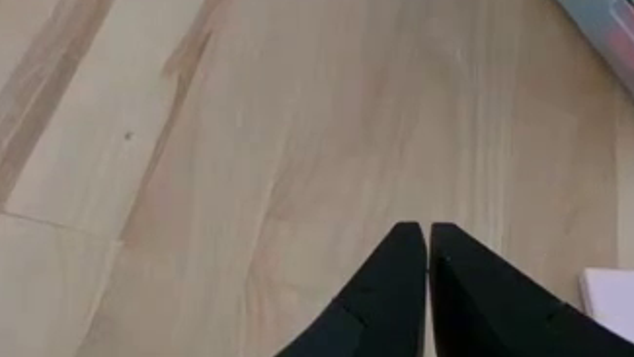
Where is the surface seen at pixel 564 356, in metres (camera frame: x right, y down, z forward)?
(0.024, 0.017, 0.061)

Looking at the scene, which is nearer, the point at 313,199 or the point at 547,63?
the point at 313,199

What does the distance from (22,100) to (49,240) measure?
2.50 inches

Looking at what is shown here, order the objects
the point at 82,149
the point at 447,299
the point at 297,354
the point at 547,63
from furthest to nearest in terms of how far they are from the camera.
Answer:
the point at 547,63
the point at 82,149
the point at 447,299
the point at 297,354

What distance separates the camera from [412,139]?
0.26m

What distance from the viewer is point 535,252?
0.24m

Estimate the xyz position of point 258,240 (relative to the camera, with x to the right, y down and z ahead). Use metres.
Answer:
(-0.021, 0.023, 0.240)

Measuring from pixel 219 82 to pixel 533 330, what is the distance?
0.726 ft

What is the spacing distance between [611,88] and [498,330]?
25.3 centimetres

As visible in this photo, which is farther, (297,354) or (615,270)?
(615,270)

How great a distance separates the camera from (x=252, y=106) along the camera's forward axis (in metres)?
0.27

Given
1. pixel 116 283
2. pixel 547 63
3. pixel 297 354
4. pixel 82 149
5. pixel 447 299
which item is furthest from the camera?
pixel 547 63

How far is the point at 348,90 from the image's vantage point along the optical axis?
274 mm

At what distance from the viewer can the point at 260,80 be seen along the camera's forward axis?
0.894ft

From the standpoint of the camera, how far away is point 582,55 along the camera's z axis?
291mm

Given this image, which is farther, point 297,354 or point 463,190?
point 463,190

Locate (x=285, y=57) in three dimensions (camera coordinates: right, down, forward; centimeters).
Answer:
(-1.3, -5.4, 27.9)

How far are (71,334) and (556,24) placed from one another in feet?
0.82

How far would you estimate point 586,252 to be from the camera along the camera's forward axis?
0.806 feet

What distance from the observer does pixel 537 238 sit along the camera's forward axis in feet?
0.81

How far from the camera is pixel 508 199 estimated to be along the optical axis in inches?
10.01

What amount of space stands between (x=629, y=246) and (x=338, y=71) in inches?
5.58

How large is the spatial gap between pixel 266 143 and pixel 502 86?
0.11 meters
